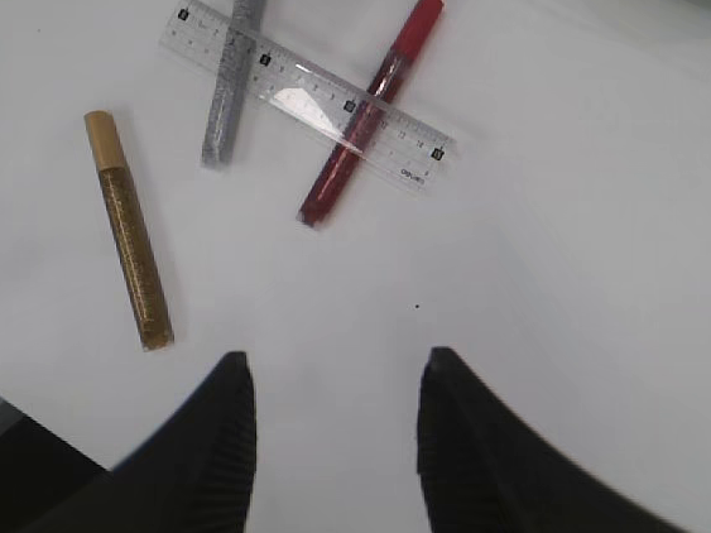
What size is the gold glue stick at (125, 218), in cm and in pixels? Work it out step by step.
True size ≈ 12.9 cm
Opposite edges: (97, 112), (160, 346)
Size in the image = sqrt((160 - 97)^2 + (346 - 112)^2) = 242 px
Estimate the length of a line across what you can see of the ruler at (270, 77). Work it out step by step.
True size ≈ 16.0 cm
Opposite edges: (168, 22), (439, 168)
Size in the image = sqrt((439 - 168)^2 + (168 - 22)^2) = 308 px
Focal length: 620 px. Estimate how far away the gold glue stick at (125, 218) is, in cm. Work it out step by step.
Depth = focal length * true size / size in the image = 620 * 12.9 / 242 = 33.0 cm
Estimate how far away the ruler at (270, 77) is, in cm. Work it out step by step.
Depth = focal length * true size / size in the image = 620 * 16.0 / 308 = 32.2 cm
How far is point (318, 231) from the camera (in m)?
0.323
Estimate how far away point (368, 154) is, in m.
0.310
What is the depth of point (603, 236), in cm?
30.2
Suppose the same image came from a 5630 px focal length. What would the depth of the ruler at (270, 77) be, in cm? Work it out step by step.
Depth = focal length * true size / size in the image = 5630 * 16.0 / 308 = 292.5 cm
